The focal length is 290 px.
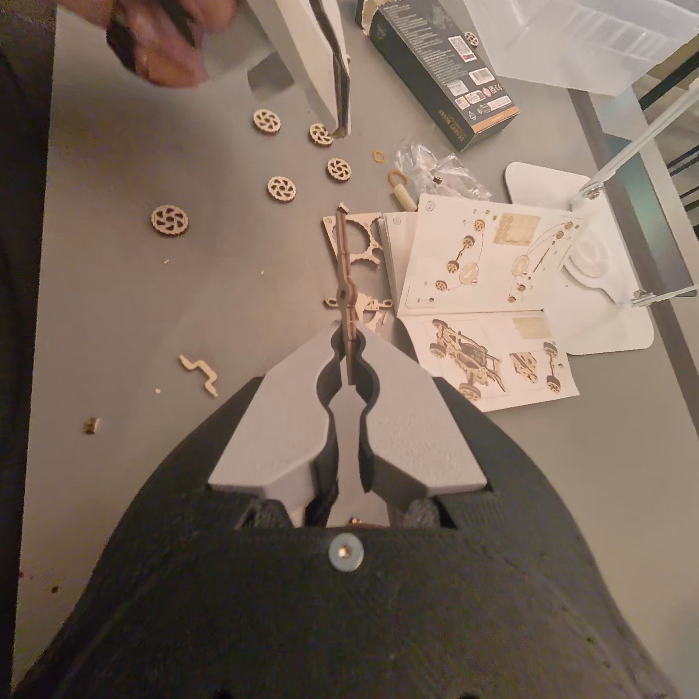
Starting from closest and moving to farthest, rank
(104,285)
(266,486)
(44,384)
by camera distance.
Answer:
1. (266,486)
2. (44,384)
3. (104,285)

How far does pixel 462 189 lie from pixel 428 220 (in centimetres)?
12.9

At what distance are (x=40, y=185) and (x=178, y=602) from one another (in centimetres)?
25.6

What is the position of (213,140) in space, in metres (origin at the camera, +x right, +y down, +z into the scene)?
(-0.103, -0.160, 0.224)

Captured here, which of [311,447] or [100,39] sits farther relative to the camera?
[100,39]

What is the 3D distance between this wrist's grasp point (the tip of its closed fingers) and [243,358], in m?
0.08

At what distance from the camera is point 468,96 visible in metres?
0.30

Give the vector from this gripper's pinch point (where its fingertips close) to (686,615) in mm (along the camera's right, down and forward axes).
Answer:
(295, 248, 105)

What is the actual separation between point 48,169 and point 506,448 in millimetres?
285

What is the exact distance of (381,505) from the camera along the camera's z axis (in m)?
0.20

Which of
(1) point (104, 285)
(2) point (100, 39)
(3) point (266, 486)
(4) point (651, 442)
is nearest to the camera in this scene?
(3) point (266, 486)

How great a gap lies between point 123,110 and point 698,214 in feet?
9.90

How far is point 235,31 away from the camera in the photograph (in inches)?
5.15

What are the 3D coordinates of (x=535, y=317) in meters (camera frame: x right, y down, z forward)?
(0.178, -0.031, 0.280)

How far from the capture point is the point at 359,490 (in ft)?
0.64

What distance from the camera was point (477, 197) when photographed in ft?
0.97

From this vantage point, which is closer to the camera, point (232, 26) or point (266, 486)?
point (266, 486)

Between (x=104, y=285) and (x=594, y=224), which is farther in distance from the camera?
(x=594, y=224)

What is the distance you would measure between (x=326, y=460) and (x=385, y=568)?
0.090ft

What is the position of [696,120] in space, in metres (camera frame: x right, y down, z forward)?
(2.844, -1.878, 2.403)

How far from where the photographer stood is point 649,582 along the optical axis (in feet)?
0.83

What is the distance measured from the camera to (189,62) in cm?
17.2

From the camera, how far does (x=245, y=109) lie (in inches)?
9.43

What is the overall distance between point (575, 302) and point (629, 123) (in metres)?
0.40

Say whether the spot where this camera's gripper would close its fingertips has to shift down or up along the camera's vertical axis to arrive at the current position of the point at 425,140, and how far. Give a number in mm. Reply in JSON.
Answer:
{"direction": "up", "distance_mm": 199}

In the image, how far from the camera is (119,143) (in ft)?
0.66

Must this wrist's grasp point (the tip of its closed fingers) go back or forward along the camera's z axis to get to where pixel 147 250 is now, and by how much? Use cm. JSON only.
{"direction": "forward", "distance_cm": 3.7}
